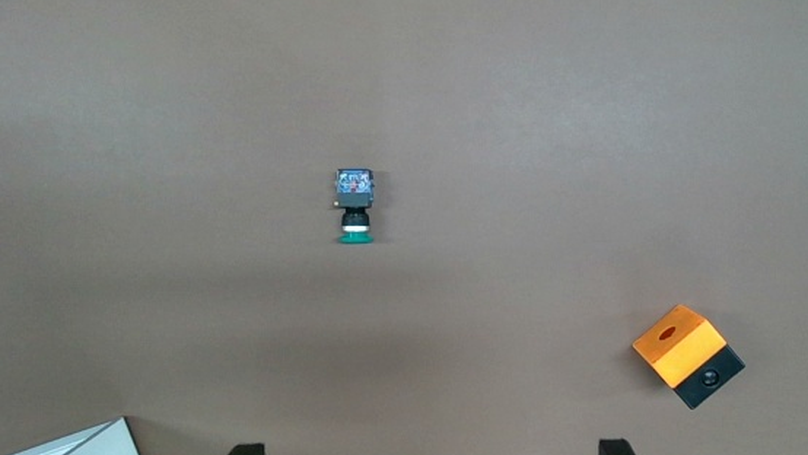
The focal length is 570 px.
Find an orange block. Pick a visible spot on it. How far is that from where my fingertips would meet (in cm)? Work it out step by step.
Where the fingertips would meet: at (432, 451), depth ≈ 16.4 cm
Orange block: at (681, 341), depth ≈ 56.5 cm
Forward = object depth - fingertip depth = 56.5 - 16.4 = 40.1 cm
Right of the fingertips ≈ 22.3 cm
Down from the fingertips ≈ 3.7 cm
Straight-line distance = √(forward² + right² + down²) = √(40.1² + 22.3² + 3.7²) = 46.0 cm
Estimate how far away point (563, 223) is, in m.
0.62
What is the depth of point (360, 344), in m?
0.64
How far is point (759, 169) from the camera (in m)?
0.62
